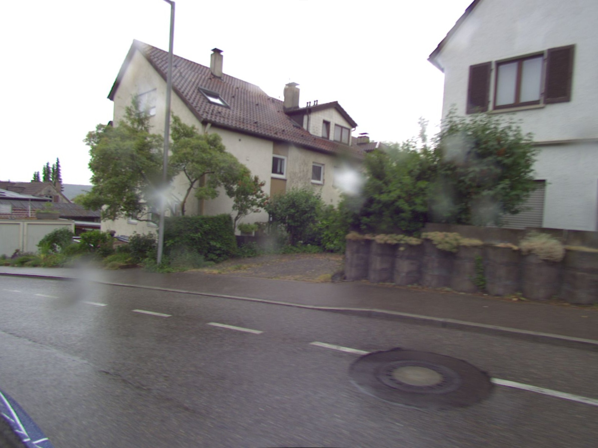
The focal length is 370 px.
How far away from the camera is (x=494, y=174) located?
23.1ft

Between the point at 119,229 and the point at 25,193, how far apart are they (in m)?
41.1

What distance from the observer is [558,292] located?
5.81 metres

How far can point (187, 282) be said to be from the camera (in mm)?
11718

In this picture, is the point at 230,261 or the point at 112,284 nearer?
the point at 112,284

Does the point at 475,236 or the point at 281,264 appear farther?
the point at 281,264

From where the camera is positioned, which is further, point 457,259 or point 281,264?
point 281,264

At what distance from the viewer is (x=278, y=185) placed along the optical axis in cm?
1878

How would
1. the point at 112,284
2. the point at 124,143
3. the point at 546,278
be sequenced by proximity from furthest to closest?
the point at 124,143, the point at 112,284, the point at 546,278

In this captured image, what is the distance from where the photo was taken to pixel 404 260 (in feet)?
23.8

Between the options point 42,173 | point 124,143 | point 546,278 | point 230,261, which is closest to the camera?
point 546,278

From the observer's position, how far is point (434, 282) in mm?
6822

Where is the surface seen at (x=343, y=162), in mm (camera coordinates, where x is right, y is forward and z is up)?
(2685, 22391, 3599)

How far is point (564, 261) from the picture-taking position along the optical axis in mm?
5880

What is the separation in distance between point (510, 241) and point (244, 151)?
12.7 m

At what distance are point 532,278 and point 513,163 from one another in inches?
85.7

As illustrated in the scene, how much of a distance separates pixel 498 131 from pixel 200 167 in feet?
30.7

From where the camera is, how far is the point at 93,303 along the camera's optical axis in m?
13.4

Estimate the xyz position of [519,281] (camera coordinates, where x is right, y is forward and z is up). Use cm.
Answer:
(371, 621, -94)

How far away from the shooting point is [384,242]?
753 cm

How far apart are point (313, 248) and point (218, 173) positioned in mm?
5086

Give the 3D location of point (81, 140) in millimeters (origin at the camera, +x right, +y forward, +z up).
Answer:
(-6730, 11650, 2520)

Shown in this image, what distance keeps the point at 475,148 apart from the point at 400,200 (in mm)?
1716
